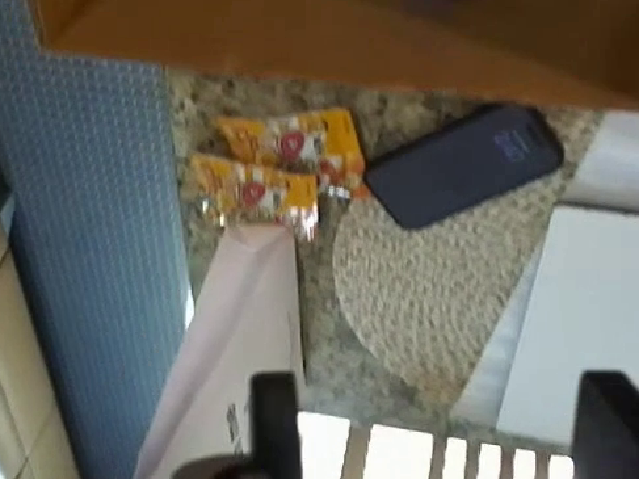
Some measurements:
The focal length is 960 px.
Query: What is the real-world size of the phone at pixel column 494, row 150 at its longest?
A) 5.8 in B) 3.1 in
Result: A
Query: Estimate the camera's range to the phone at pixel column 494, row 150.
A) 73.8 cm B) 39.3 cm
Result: A
